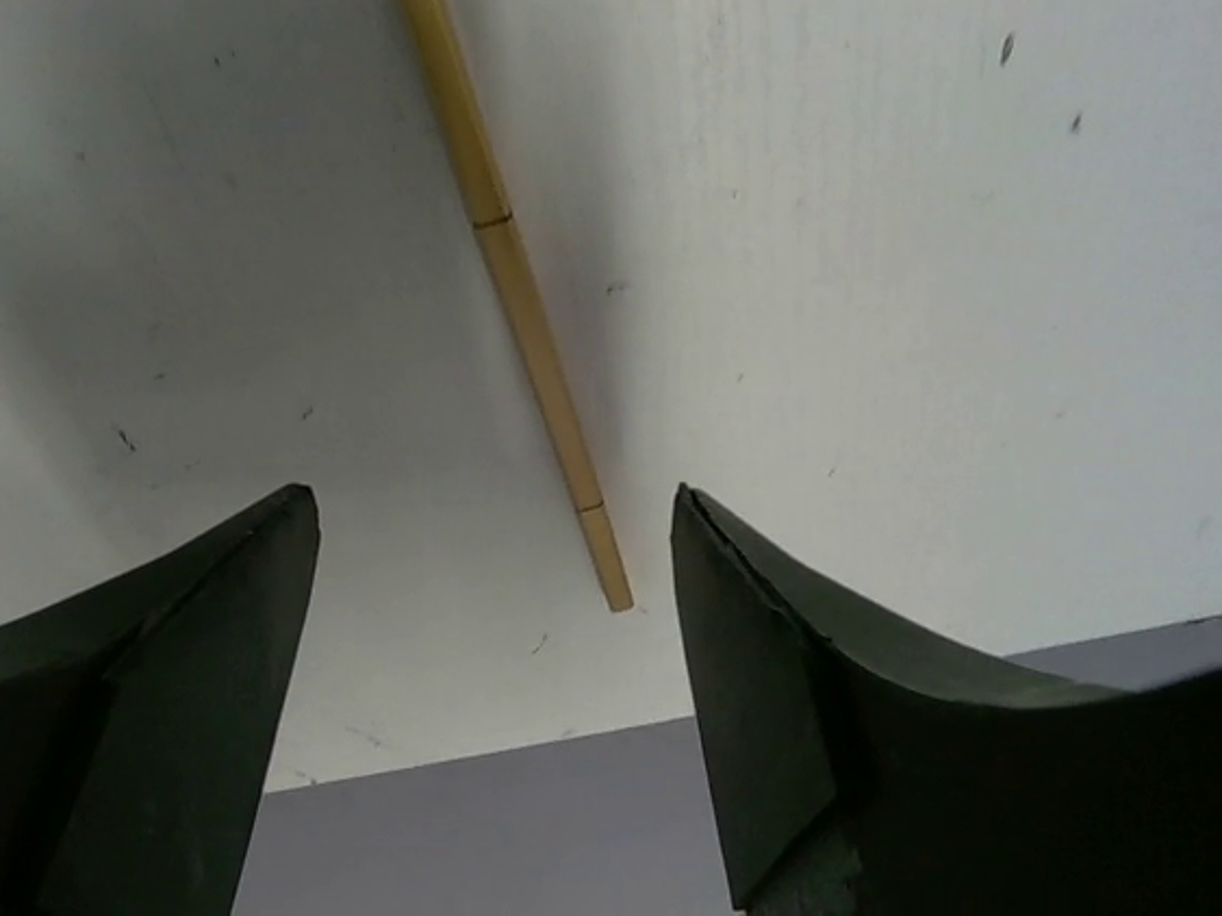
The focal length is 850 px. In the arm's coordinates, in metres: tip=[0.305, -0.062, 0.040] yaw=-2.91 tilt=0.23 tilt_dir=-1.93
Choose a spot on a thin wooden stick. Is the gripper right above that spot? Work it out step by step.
Thin wooden stick: pixel (506, 276)
Going straight down, the gripper lands at: (478, 389)
Error right in the image ≈ 0.007 m
Error up in the image ≈ 0.028 m
Image right, in the arm's axes = (cos(yaw), sin(yaw)) = (cos(-2.91), sin(-2.91)) = (-0.973, -0.230)
Image up, in the arm's axes = (-sin(yaw), cos(yaw)) = (0.230, -0.973)
Move = error right · image right + error up · image up = 0.007 · (-0.973, -0.230) + 0.028 · (0.230, -0.973) = (0.000, -0.029) m
New position = tip + move = (0.305, -0.062) + (0.000, -0.029) = (0.305, -0.091) m
Distance to move = √(0.000² + (-0.029)²) = 0.029 m
Lined up (within 0.02 m)? 0.029 ≥ 0.02, so no
